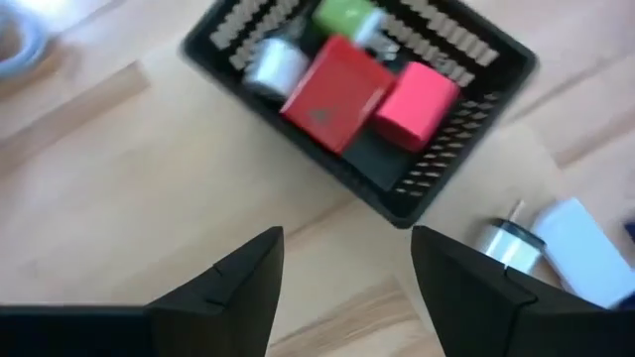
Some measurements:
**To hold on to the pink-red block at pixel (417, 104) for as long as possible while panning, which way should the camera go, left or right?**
Right

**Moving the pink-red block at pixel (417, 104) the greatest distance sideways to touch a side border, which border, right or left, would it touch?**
Left

